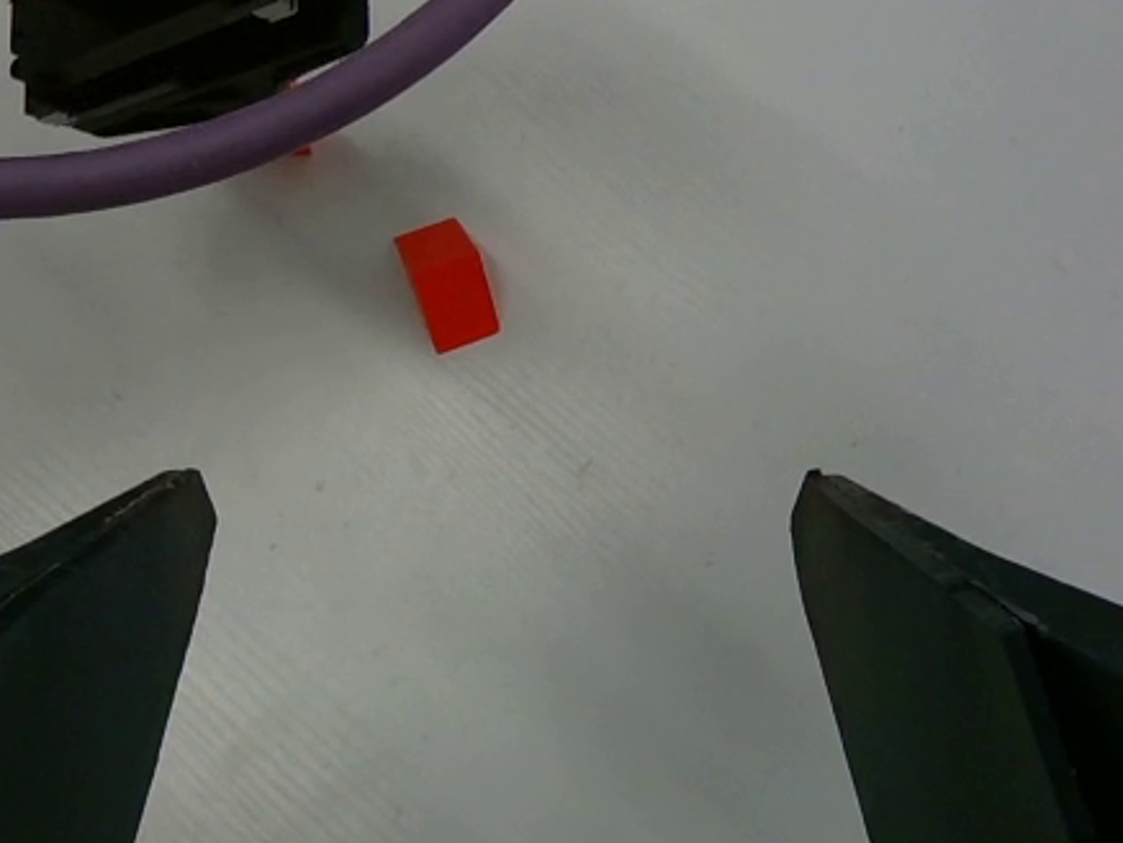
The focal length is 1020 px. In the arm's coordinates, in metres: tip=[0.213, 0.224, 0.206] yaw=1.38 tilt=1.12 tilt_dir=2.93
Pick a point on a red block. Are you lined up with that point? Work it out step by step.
Red block: at (443, 260)
Going straight down, the gripper lands at: (486, 570)
Offset right in the picture ≈ -0.015 m
Offset up in the picture ≈ 0.105 m
Picture right, in the arm's axes = (cos(yaw), sin(yaw)) = (cos(1.38), sin(1.38)) = (0.190, 0.982)
Picture up, in the arm's axes = (-sin(yaw), cos(yaw)) = (-0.982, 0.190)
Move = offset right × picture right + offset up × picture up = -0.015 × (0.190, 0.982) + 0.105 × (-0.982, 0.190) = (-0.106, 0.005) m
New position = tip + move = (0.213, 0.224) + (-0.106, 0.005) = (0.107, 0.229) m
Length of the move = √((-0.106)² + 0.005²) = 0.106 m
Lined up (within 0.02 m)? 0.106 ≥ 0.02, so no
